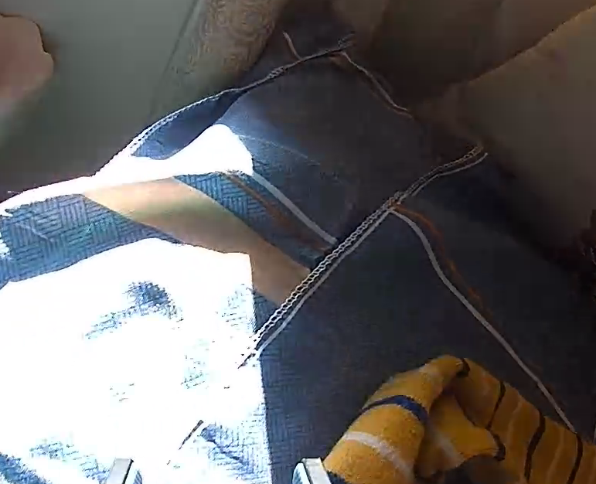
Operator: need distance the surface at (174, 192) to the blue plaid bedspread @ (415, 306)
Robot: 4.9 in
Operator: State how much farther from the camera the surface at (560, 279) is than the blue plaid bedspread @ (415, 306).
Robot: 3.1 in
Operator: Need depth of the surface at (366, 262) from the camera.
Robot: 8.8 in
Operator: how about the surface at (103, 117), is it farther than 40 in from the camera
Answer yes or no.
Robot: no
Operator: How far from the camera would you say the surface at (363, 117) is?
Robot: 12.0 in
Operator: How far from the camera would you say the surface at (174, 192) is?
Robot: 7.7 in
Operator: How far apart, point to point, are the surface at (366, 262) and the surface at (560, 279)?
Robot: 6.9 in
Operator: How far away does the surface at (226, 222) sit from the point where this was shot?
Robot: 8.0 in
